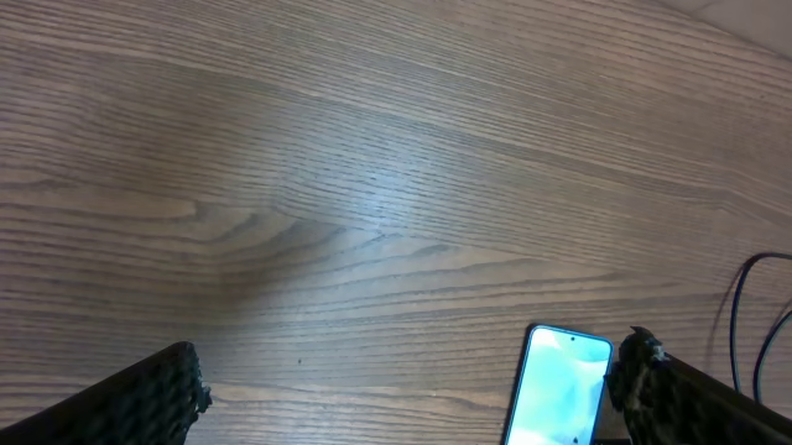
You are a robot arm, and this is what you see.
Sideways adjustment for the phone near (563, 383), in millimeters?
I'd say 148 millimeters to the right.
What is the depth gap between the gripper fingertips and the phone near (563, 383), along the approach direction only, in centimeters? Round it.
19 centimeters in the pointing direction.
